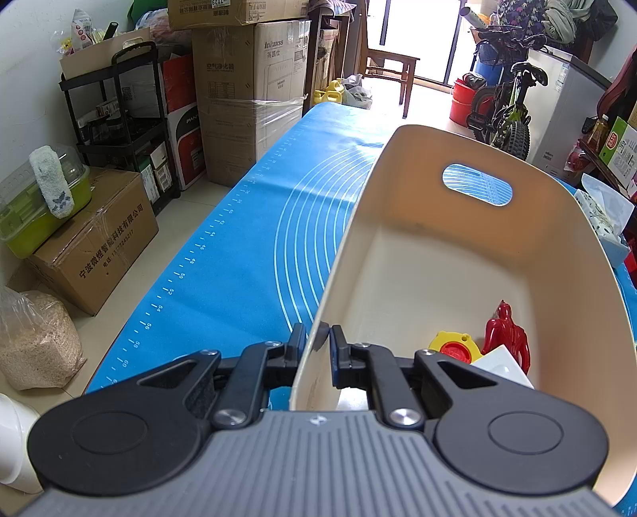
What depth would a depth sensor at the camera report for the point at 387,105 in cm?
Along the camera's viewing axis, the point at 387,105 is 188 centimeters out.
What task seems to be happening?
The gripper seems to be picking up or putting away small objects in a large container.
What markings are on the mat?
It has white curved lines and a row of small white ruler-like marks along its edge.
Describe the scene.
A black gripper reaches over a large beige tub holding a few small red, yellow and white items, set on a blue surface. Around it is a cluttered room with cardboard boxes, a black shelf and a bag of grain-like material on the left. A wooden chair and a small bicycle stand in the background.
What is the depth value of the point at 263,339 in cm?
The point at 263,339 sits 23 centimeters from the camera.
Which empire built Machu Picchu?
The Inca Empire
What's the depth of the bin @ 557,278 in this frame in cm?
The image puts the bin @ 557,278 at a depth of 22 centimeters.
